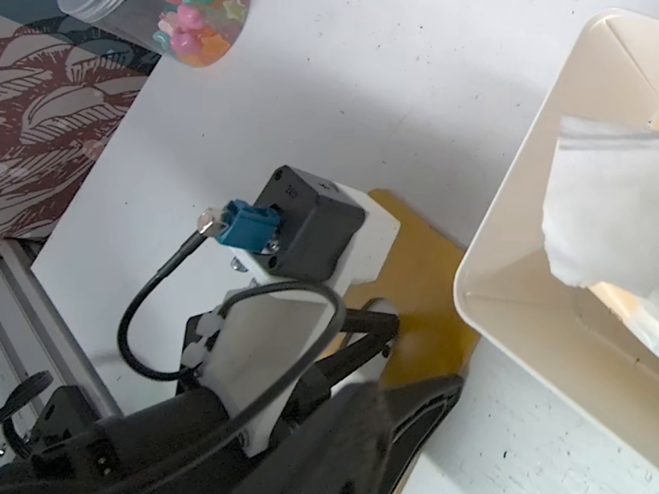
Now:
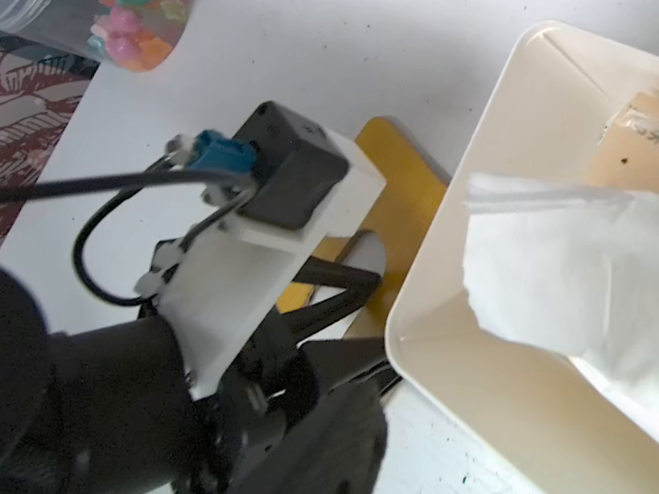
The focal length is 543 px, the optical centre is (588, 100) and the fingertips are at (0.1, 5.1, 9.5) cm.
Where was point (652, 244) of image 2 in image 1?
out of view
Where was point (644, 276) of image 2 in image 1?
out of view
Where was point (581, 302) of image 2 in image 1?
[650, 245]
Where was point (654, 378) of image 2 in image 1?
out of view
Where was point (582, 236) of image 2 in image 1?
[654, 185]
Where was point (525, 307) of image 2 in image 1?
[599, 248]
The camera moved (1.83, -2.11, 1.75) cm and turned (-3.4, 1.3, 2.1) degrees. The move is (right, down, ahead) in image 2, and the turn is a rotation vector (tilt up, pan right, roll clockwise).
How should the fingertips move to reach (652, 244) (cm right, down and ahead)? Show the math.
Match in image 1: out of view, so can't triangulate
Depth: about 14.4 cm
Right of the camera: about 1.7 cm
Down from the camera: about 3.6 cm
From the fingertips = (right, down, depth) - fingertips = (1.7, 3.6, 14.4) - (0.1, 5.1, 9.5) = (1.6, -1.5, 4.9) cm
Between the fingers? no
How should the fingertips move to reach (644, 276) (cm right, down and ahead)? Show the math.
Match in image 1: out of view, so can't triangulate
Depth: about 14.8 cm
Right of the camera: about 1.5 cm
Down from the camera: about 4.5 cm
From the fingertips = (right, down, depth) - fingertips = (1.5, 4.5, 14.8) - (0.1, 5.1, 9.5) = (1.4, -0.6, 5.3) cm
Between the fingers? no
